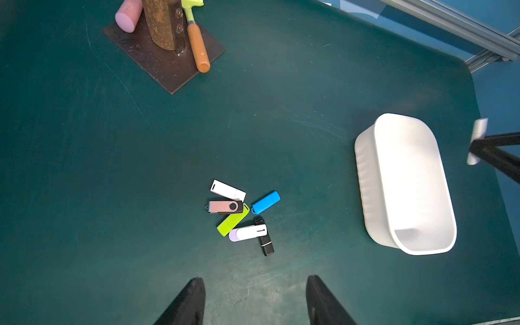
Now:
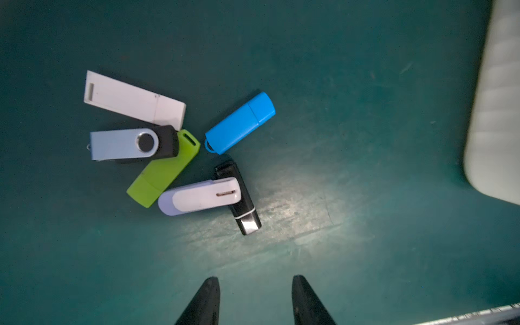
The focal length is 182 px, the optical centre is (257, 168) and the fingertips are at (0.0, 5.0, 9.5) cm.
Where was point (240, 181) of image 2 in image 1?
[266, 226]
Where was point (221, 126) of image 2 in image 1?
[259, 202]
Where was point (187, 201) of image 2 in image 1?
[243, 233]
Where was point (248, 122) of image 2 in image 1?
[270, 201]
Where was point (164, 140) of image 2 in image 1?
[240, 206]
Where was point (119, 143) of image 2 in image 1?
[221, 206]
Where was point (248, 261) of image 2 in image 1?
[267, 275]
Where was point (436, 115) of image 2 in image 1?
[347, 205]
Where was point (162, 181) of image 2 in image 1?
[232, 224]
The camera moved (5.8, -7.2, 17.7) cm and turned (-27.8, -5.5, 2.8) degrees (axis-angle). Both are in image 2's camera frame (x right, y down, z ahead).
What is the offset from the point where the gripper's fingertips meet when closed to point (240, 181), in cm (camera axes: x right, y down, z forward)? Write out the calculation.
In image 1: (266, 226)
Lens distortion: small, but non-square pixels can throw off triangulation
Depth: about 13.8 cm
Right of the camera = (x - centre x) * depth / focal length = (240 - 257) * 13.8 / 182 = -1.3 cm
Down from the camera = (y - centre y) * depth / focal length = (181 - 168) * 13.8 / 182 = 1.0 cm
Offset = (right, down, depth) - fingertips = (-1.3, 1.0, 13.8) - (0.0, 5.0, 9.5) = (-1.3, -4.0, 4.3) cm
Between the fingers? no
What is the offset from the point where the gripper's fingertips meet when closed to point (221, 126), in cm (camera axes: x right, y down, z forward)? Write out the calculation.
In image 1: (259, 202)
Lens distortion: small
With the camera's turn undone = (259, 202) rotated by (27.8, 5.5, -2.8) degrees = (277, 111)
Disparity in x = 277 - 221 = 56 px
Pixels from centre = 277 - 257 = 20 px
Depth = (focal length * move right - pixels from centre * move ahead) / disparity = (182 * 5.8 - 20 * 17.7) / 56 = (1055.6 - 354) / 56 = 701.6 / 56 = 12.5 cm
Right of the camera = (x - centre x) * depth / focal length = (221 - 257) * 12.5 / 182 = -2.5 cm
Down from the camera = (y - centre y) * depth / focal length = (126 - 168) * 12.5 / 182 = -2.9 cm
Offset = (right, down, depth) - fingertips = (-2.5, -2.9, 12.5) - (0.0, 5.0, 9.5) = (-2.5, -7.9, 3.0) cm
Between the fingers? no
